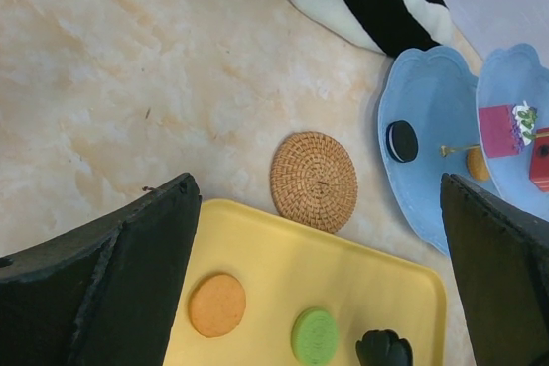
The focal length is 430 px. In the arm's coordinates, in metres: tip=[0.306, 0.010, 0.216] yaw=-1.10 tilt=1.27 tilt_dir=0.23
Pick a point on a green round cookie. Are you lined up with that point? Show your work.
Green round cookie: pixel (316, 329)
Spot straight below the gripper: (144, 226)
Error right in the picture ≈ 0.149 m
Error up in the picture ≈ -0.077 m
Picture right, in the arm's axes = (cos(yaw), sin(yaw)) = (cos(-1.10), sin(-1.10)) = (0.454, -0.891)
Picture up, in the arm's axes = (-sin(yaw), cos(yaw)) = (0.891, 0.454)
Move = error right * picture right + error up * picture up = 0.149 * (0.454, -0.891) + (-0.077) * (0.891, 0.454) = (-0.001, -0.168) m
Goal = tip + move = (0.306, 0.010) + (-0.001, -0.168) = (0.305, -0.158) m
Distance to move = sqrt((-0.001)^2 + (-0.168)^2) = 0.168 m
Lined up (within 0.02 m)? 0.168 >= 0.02, so no
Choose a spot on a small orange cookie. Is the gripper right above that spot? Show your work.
Small orange cookie: pixel (216, 300)
Spot straight below the gripper: (144, 226)
Error right in the picture ≈ 0.053 m
Error up in the picture ≈ -0.050 m
Picture right, in the arm's axes = (cos(yaw), sin(yaw)) = (cos(-1.10), sin(-1.10)) = (0.454, -0.891)
Picture up, in the arm's axes = (-sin(yaw), cos(yaw)) = (0.891, 0.454)
Move = error right * picture right + error up * picture up = 0.053 * (0.454, -0.891) + (-0.050) * (0.891, 0.454) = (-0.020, -0.070) m
Goal = tip + move = (0.306, 0.010) + (-0.020, -0.070) = (0.286, -0.060) m
Distance to move = sqrt((-0.020)^2 + (-0.070)^2) = 0.073 m
Lined up (within 0.02 m)? 0.073 >= 0.02, so no
